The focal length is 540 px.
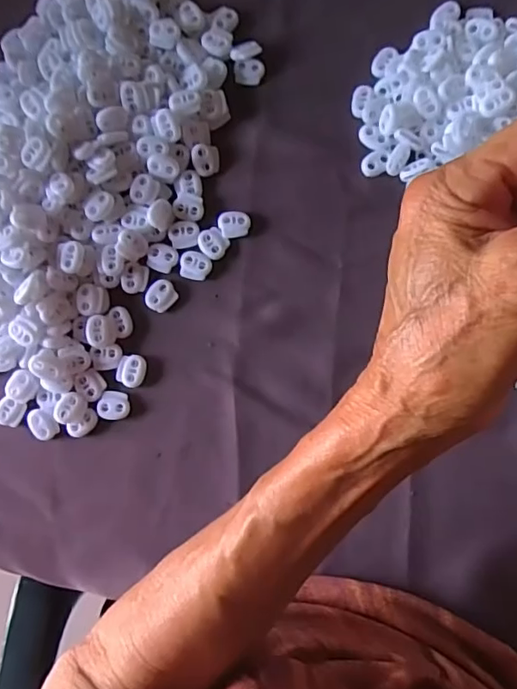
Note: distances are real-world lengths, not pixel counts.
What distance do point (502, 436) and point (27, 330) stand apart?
0.32m

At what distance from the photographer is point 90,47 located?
1.225ft

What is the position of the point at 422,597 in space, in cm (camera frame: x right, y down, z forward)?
(10.2, 15.8, 33.7)

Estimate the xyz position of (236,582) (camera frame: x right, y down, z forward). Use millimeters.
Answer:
(-9, 96, 219)

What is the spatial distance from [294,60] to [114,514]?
0.34 meters

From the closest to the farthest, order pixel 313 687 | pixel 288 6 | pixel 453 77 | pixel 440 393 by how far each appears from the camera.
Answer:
pixel 440 393 → pixel 313 687 → pixel 453 77 → pixel 288 6

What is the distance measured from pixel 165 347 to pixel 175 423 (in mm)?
53

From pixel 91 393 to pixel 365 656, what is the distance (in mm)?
235

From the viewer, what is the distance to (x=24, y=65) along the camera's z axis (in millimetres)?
385

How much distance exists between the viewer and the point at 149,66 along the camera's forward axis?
0.38 metres

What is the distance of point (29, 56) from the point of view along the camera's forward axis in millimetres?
386

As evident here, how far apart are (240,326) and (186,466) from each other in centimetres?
10.2

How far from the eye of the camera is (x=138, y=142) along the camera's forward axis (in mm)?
374

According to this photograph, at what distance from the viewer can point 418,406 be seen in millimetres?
170

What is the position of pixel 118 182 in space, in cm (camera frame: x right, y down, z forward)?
(-9.7, -11.2, 37.5)

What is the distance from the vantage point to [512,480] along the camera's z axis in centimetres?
34.9

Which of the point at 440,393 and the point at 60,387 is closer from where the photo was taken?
the point at 440,393

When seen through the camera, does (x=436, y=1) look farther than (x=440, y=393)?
Yes

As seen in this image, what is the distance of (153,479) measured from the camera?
1.199ft

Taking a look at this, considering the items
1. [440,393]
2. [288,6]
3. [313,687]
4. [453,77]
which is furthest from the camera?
[288,6]

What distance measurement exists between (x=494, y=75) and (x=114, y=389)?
0.32 m

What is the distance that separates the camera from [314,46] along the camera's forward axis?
390 mm
